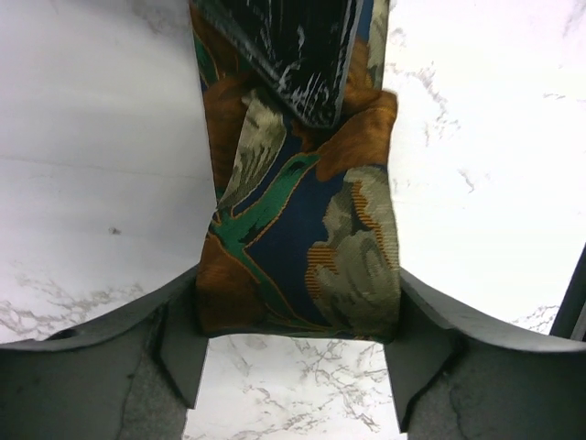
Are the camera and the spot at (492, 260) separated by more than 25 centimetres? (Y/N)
N
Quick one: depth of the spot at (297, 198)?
The distance from the camera to the spot at (297, 198) is 11.6 centimetres.
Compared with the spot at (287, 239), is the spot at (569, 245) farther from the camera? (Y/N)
Y
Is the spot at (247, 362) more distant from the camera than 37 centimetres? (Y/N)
N
